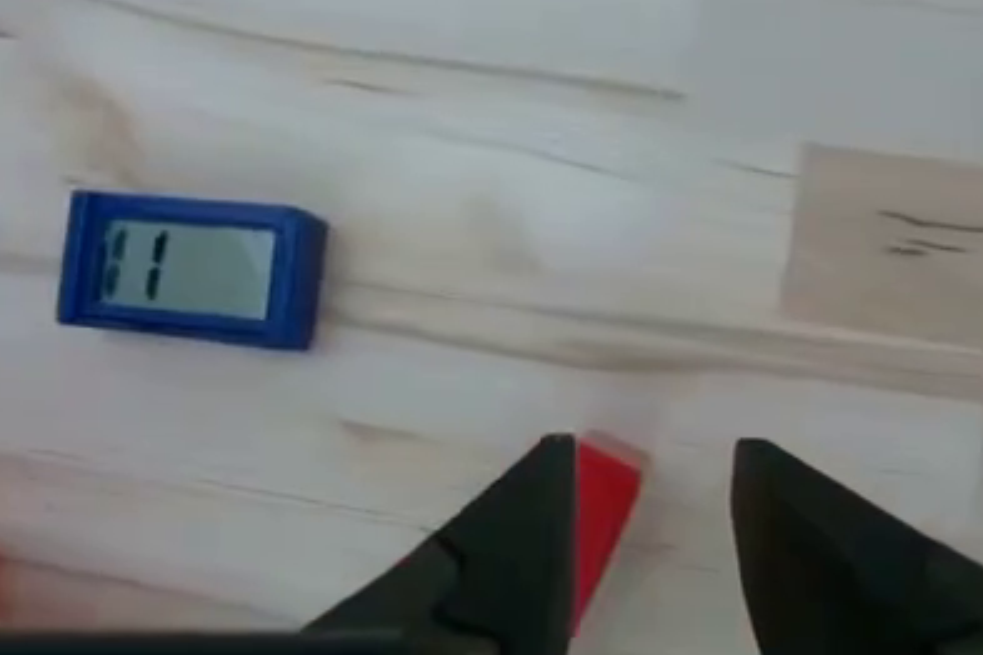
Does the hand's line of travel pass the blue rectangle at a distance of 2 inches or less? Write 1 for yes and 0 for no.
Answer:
0
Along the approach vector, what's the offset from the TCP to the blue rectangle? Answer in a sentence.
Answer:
I'd say 4.0 inches.
